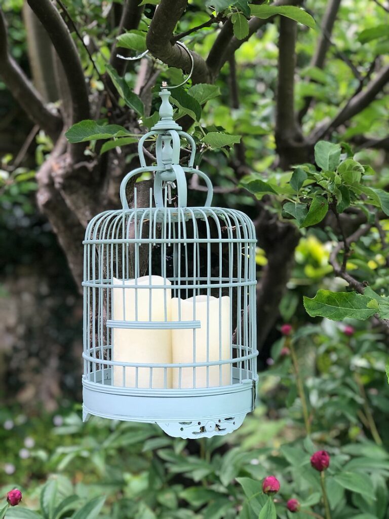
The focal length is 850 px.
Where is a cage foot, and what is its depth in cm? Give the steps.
Location: (202, 428)
Edge pixels: (163, 430), (241, 422)
Apparent size = sqrt((241 - 163)**2 + (430 - 422)**2) = 78 px
Physical size ~ 9.8 cm
Depth = focal length * physical size / apparent size = 850 * 9.8 / 78 = 106.8 cm
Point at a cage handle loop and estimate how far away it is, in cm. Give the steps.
Location: (159, 185)
Edge pixels: (121, 185), (211, 185)
Apparent size = 211 - 121 = 90 px
Physical size ~ 11.8 cm
Depth = focal length * physical size / apparent size = 850 * 11.8 / 90 = 111.4 cm
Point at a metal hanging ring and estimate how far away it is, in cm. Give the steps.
Location: (177, 43)
Edge pixels: (116, 55), (194, 67)
Apparent size = sqrt((194 - 116)**2 + (67 - 55)**2) = 79 px
Physical size ~ 10.6 cm
Depth = focal length * physical size / apparent size = 850 * 10.6 / 79 = 114.1 cm
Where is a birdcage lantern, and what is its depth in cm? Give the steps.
Location: (170, 301)
Edge pixels: (163, 88), (173, 436)
Apparent size = sqrt((173 - 163)**2 + (436 - 88)**2) = 348 px
Physical size ~ 45.5 cm
Depth = focal length * physical size / apparent size = 850 * 45.5 / 348 = 111.1 cm
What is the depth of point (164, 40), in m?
1.08
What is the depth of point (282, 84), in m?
1.68
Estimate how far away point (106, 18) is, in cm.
164.8
